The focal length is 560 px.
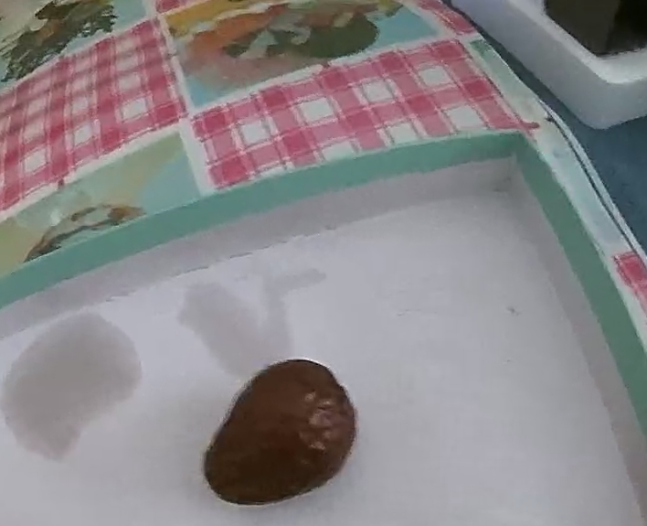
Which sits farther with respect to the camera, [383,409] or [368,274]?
[368,274]

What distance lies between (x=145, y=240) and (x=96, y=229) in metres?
0.03

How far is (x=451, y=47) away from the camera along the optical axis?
241 mm

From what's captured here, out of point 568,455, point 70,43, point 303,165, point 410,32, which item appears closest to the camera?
point 568,455

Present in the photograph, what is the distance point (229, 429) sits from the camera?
5.70 inches

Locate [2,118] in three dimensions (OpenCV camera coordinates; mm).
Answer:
(-178, -93, 276)

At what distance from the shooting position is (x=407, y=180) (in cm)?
20.3

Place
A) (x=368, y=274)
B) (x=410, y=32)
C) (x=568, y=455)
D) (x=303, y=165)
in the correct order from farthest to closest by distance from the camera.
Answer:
(x=410, y=32) → (x=303, y=165) → (x=368, y=274) → (x=568, y=455)

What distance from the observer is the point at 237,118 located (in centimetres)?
23.1

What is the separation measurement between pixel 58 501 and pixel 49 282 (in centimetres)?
8.0

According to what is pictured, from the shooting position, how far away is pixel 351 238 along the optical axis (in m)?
0.20

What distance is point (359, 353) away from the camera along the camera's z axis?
174 mm

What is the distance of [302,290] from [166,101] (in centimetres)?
12.0

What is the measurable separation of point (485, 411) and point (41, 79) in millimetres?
298

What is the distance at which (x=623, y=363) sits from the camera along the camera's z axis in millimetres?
156

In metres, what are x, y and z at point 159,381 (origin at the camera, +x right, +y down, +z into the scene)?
(-0.054, 0.037, 0.177)

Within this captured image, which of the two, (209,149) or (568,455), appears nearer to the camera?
(568,455)

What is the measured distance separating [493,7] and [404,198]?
0.13m

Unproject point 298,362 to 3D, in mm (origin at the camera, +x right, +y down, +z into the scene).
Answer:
(-7, 26, 146)

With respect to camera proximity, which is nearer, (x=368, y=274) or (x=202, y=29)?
(x=368, y=274)

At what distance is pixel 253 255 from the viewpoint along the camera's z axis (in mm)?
197

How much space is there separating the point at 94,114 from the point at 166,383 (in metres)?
0.15

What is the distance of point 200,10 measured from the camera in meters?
0.30
